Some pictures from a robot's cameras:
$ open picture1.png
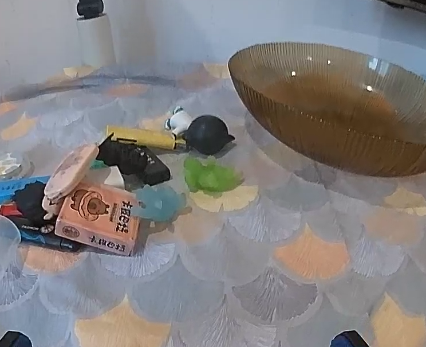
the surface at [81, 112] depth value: 15.6 inches
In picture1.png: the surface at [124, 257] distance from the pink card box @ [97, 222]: 1.3 inches
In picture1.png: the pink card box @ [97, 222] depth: 9.0 inches
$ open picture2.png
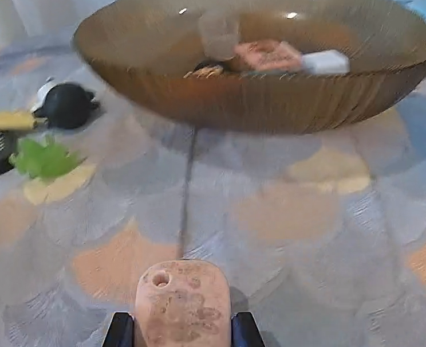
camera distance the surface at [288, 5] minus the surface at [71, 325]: 7.7 inches
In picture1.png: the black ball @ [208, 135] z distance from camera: 13.0 inches
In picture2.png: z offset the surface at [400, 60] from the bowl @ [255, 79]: 4.5 inches
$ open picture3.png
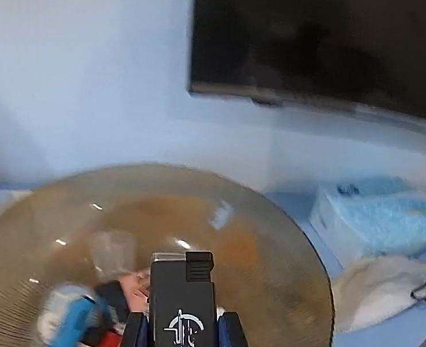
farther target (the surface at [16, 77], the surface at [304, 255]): The surface at [16, 77]
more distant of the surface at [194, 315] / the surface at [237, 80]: The surface at [237, 80]
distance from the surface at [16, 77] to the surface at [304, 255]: 13.6 inches
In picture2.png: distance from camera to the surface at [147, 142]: 9.4 inches
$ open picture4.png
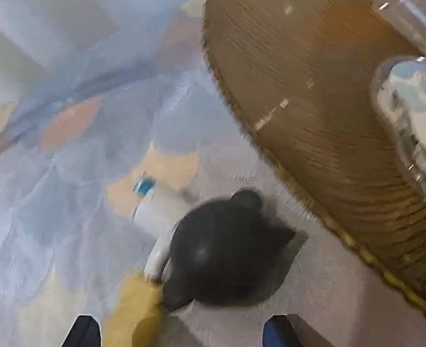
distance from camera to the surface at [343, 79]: 5.7 inches
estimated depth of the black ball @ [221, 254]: 4.4 inches
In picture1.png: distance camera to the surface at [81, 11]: 16.3 inches
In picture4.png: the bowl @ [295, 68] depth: 5.3 inches
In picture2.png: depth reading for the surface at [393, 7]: 10.3 inches
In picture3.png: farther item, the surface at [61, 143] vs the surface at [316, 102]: The surface at [61, 143]
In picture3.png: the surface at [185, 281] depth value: 4.7 inches
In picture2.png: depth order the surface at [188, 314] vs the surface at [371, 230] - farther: The surface at [371, 230]
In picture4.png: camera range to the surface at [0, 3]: 10.0 inches
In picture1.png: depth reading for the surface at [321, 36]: 20.2 inches
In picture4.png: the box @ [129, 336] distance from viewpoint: 5.0 inches
